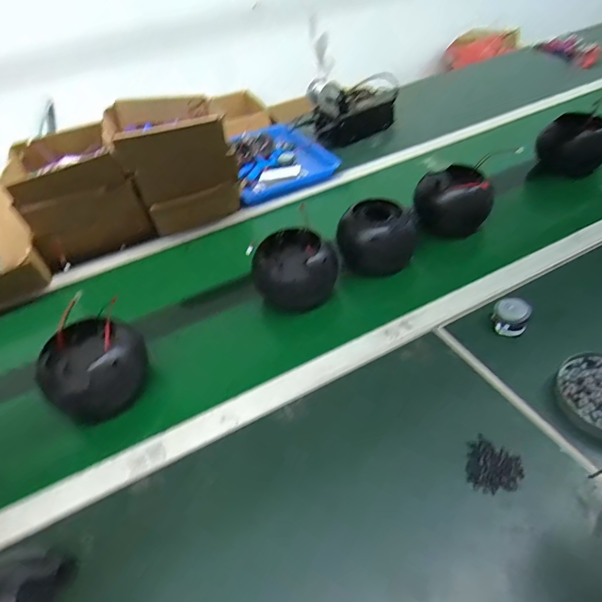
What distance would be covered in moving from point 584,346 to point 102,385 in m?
0.719

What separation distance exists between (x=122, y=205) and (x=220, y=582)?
63.8cm

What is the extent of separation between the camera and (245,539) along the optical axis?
19.40 inches

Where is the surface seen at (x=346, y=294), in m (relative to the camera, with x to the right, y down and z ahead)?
(0.075, -0.011, 0.698)

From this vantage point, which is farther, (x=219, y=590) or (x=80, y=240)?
(x=80, y=240)

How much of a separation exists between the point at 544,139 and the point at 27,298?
1051 millimetres

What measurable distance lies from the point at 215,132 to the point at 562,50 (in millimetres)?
1245

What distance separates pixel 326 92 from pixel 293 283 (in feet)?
2.139

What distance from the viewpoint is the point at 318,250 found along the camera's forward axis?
2.037ft

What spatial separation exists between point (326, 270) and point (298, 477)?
0.945 ft

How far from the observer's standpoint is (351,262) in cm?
68.9

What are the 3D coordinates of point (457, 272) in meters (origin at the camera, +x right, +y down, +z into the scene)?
(0.285, -0.052, 0.758)

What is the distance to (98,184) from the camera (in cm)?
74.9

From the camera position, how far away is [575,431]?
45.1cm

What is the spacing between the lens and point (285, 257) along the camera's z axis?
0.628 metres

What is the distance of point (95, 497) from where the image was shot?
461 mm

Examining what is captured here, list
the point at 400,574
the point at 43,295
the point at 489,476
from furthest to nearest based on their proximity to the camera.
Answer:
1. the point at 43,295
2. the point at 400,574
3. the point at 489,476

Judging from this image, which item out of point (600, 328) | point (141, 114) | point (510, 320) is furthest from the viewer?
point (141, 114)

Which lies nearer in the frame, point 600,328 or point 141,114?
point 600,328

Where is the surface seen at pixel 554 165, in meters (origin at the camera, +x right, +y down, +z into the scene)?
(0.481, -0.257, 0.790)

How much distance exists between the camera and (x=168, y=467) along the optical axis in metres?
0.489

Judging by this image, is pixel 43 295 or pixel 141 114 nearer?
pixel 43 295

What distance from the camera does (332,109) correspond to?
1061mm
